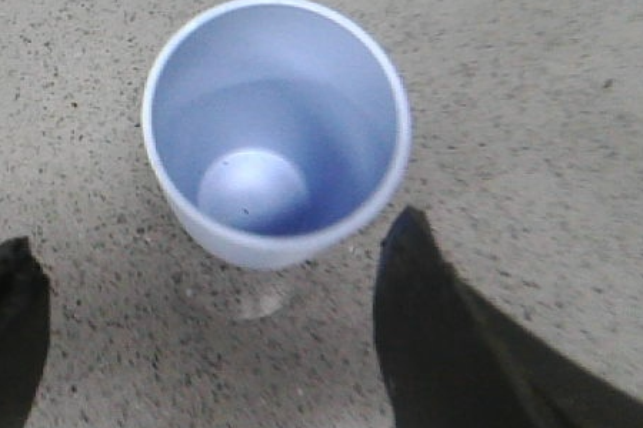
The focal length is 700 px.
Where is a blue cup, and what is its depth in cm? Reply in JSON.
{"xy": [277, 110], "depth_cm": 27.8}
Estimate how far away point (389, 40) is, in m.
0.334
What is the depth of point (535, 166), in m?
0.312
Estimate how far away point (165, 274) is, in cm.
29.3
